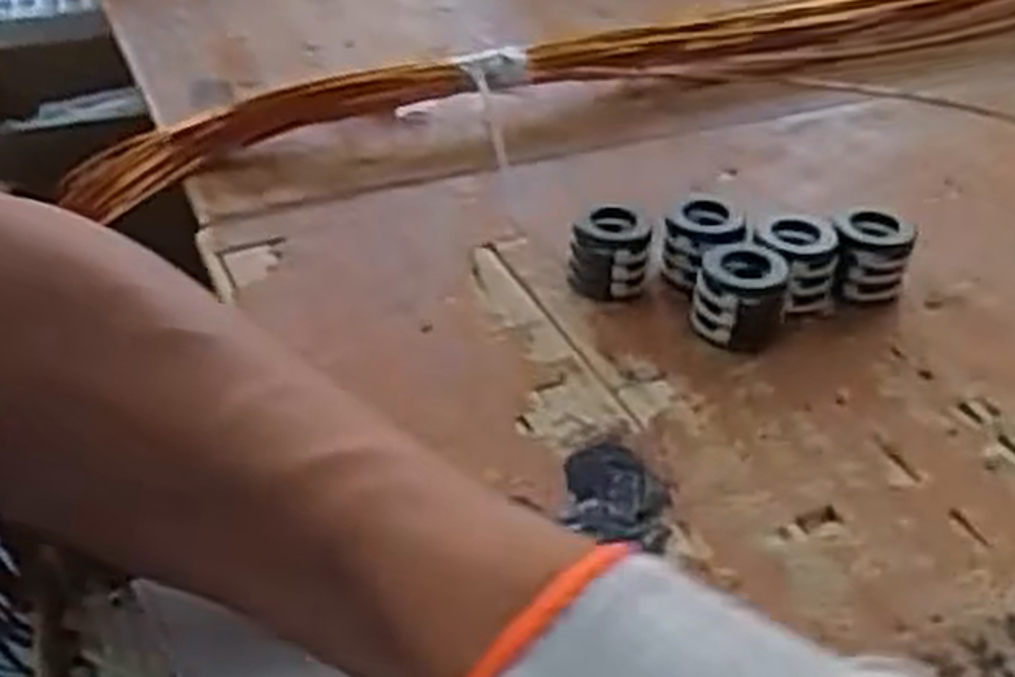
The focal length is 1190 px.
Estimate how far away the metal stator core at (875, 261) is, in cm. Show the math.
Endpoints: (874, 208), (874, 303)
True size ≈ 5.6 cm
Size in the image = 303 − 208 = 95 px
Distance from the camera = focal length × true size ÷ size in the image = 1190 × 5.6 ÷ 95 = 70.1 cm
